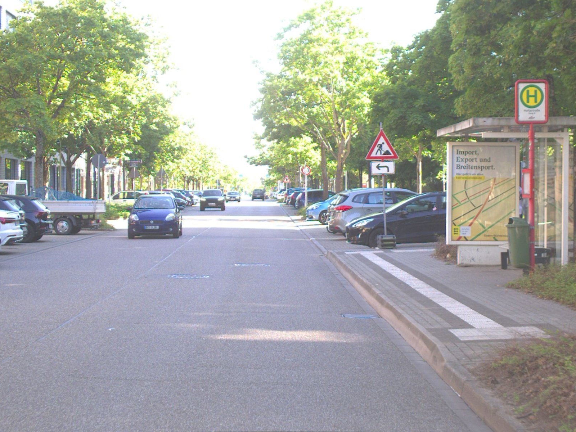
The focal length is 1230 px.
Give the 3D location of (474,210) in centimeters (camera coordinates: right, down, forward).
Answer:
(340, -11, 2249)

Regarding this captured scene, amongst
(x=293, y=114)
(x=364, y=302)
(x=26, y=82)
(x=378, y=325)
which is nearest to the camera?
(x=378, y=325)

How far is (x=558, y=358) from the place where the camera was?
8888 millimetres

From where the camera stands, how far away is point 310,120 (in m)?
68.4

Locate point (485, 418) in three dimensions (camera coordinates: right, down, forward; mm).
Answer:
(1415, 1441, 8847)

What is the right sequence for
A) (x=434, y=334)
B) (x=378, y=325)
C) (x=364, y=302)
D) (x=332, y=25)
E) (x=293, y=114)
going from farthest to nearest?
(x=293, y=114) > (x=332, y=25) > (x=364, y=302) > (x=378, y=325) > (x=434, y=334)

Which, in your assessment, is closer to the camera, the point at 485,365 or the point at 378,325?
the point at 485,365

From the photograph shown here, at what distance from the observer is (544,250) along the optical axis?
772 inches

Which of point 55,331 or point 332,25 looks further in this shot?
point 332,25

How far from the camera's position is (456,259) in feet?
80.9

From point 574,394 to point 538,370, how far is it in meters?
1.32

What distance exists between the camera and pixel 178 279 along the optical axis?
21685mm

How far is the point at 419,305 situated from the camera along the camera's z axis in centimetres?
1545

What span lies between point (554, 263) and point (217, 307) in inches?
235

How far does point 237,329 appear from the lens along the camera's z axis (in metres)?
13.9

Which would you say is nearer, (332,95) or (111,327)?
(111,327)

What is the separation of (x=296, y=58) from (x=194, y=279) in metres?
48.4

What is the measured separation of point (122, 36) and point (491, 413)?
4374cm

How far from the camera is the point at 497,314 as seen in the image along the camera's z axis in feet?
46.5

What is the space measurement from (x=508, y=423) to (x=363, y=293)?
11.6 m

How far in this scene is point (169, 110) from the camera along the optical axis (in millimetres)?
72030

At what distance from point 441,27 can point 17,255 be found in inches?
783

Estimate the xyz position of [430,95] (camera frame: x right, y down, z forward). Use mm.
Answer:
(4991, -4206, 43362)
